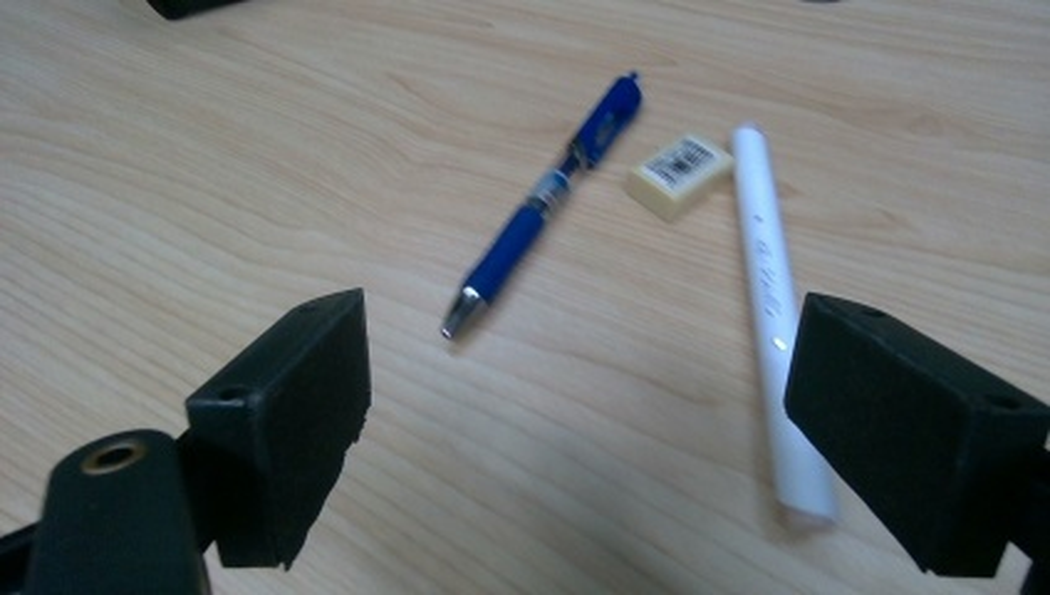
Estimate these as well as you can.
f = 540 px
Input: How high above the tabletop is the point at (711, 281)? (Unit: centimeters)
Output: 0.0 centimetres
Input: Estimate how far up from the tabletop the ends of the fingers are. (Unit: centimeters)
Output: 5.0 centimetres
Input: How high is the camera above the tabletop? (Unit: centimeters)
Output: 14.6 centimetres
